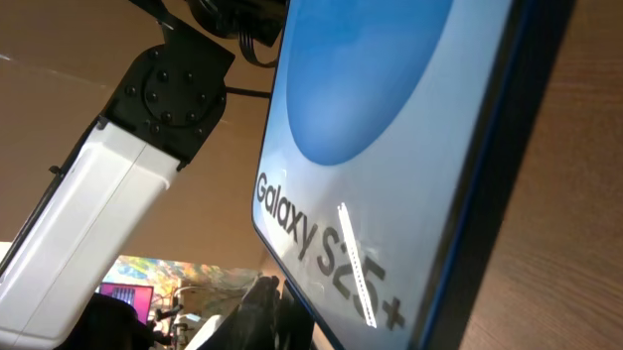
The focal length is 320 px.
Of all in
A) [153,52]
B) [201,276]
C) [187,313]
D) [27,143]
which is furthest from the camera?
[201,276]

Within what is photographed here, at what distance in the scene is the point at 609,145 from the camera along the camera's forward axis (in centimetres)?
26.5

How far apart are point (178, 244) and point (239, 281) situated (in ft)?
5.619

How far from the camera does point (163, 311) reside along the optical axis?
2186 millimetres

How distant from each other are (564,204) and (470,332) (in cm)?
15.9

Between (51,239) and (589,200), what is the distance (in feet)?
1.349

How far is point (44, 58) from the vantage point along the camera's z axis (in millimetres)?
636

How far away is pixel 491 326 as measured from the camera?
1.044 feet

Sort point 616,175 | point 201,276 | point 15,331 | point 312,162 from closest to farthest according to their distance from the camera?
point 312,162 < point 15,331 < point 616,175 < point 201,276

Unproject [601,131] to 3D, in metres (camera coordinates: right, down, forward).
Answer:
(0.247, -0.037, 0.272)

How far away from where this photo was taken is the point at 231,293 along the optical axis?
235.7cm

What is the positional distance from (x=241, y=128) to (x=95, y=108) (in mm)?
320

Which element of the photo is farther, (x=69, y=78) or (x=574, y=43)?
(x=69, y=78)

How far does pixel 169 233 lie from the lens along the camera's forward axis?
82.5cm

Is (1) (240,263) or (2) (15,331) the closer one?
(2) (15,331)

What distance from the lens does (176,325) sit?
207.2cm

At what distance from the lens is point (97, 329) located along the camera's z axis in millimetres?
271

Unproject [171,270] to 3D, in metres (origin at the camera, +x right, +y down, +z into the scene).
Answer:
(-1.058, 0.721, 2.420)

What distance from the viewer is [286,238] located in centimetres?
7.8

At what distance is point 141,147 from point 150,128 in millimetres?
16

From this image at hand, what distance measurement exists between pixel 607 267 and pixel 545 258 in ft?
0.145

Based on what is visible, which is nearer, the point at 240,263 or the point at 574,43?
the point at 574,43

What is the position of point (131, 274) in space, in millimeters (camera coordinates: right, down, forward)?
(-1311, 725, 2330)
